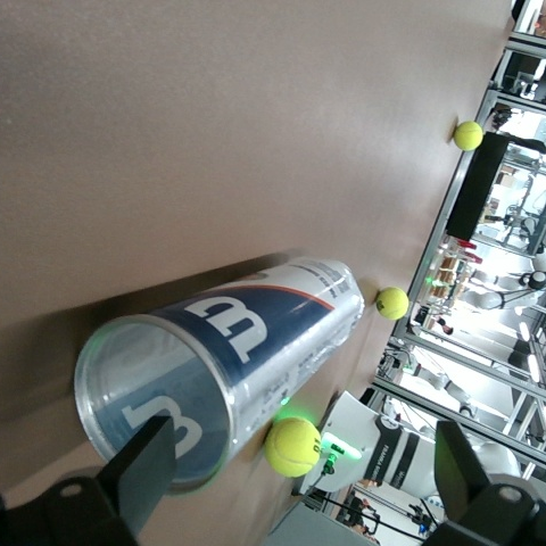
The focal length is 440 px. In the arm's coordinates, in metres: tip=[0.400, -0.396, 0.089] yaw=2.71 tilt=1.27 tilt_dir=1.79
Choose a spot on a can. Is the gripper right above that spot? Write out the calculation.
Can: at (212, 361)
Where the gripper would land: (221, 401)
Gap right in the picture ≈ 0.010 m, after correcting for the viewing angle (in raw pixels, the point is left of the landing spot)
Gap up in the picture ≈ 0.010 m
Picture right, in the arm's axes = (cos(yaw), sin(yaw)) = (cos(2.71), sin(2.71)) = (-0.908, 0.418)
Picture up, in the arm's axes = (-sin(yaw), cos(yaw)) = (-0.418, -0.908)
Move = gap right × picture right + gap up × picture up = 0.010 × (-0.908, 0.418) + 0.010 × (-0.418, -0.908) = (-0.013, -0.005) m
Goal = tip + move = (0.400, -0.396) + (-0.013, -0.005) = (0.387, -0.401) m
Distance to move = √((-0.013)² + (-0.005)²) = 0.014 m
Lined up (within 0.02 m)? 0.014 < 0.02, so yes
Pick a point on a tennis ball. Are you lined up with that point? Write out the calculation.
Tennis ball: at (292, 438)
Where the gripper would land: (221, 401)
Gap right in the picture ≈ 0.067 m
Gap up in the picture ≈ -0.342 m
Picture right, in the arm's axes = (cos(yaw), sin(yaw)) = (cos(2.71), sin(2.71)) = (-0.908, 0.418)
Picture up, in the arm's axes = (-sin(yaw), cos(yaw)) = (-0.418, -0.908)
Move = gap right × picture right + gap up × picture up = 0.067 × (-0.908, 0.418) + (-0.342) × (-0.418, -0.908) = (0.082, 0.339) m
Goal = tip + move = (0.400, -0.396) + (0.082, 0.339) = (0.482, -0.057) m
Distance to move = √(0.082² + 0.339²) = 0.349 m
Lined up (within 0.02 m)? 0.349 ≥ 0.02, so no
